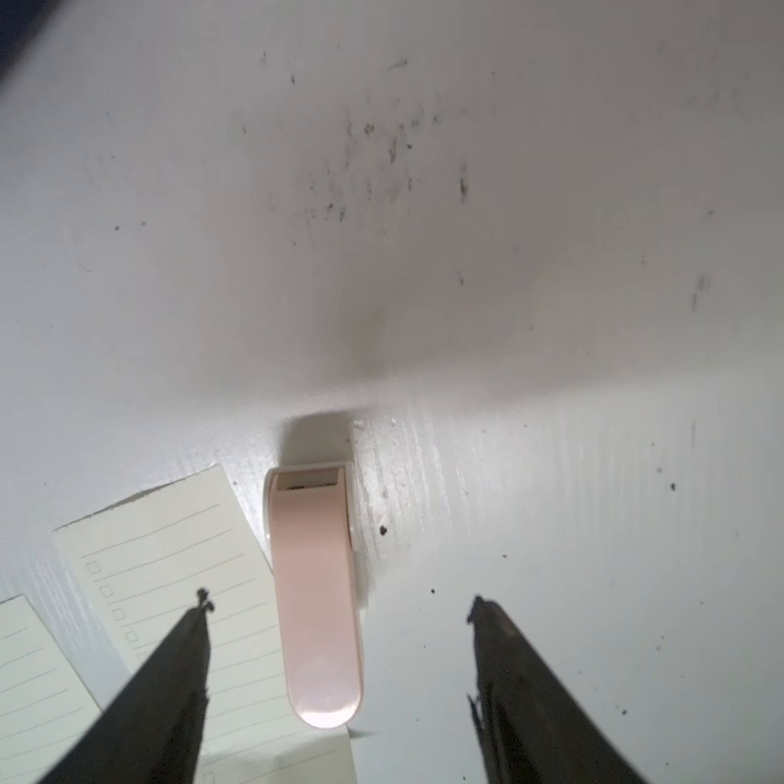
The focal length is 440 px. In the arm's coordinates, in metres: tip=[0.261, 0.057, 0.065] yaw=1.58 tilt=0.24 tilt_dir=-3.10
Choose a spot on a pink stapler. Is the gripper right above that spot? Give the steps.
Pink stapler: pixel (316, 597)
Where the gripper would land: (337, 550)
Offset right in the picture ≈ -0.006 m
Offset up in the picture ≈ -0.013 m
Picture right, in the arm's axes = (cos(yaw), sin(yaw)) = (cos(1.58), sin(1.58)) = (-0.009, 1.000)
Picture up, in the arm's axes = (-sin(yaw), cos(yaw)) = (-1.000, -0.009)
Move = offset right × picture right + offset up × picture up = -0.006 × (-0.009, 1.000) + (-0.013) × (-1.000, -0.009) = (0.013, -0.006) m
Target = tip + move = (0.261, 0.057) + (0.013, -0.006) = (0.274, 0.051) m
Length of the move = √(0.013² + (-0.006)²) = 0.014 m
Lined up (within 0.02 m)? 0.014 < 0.02, so yes
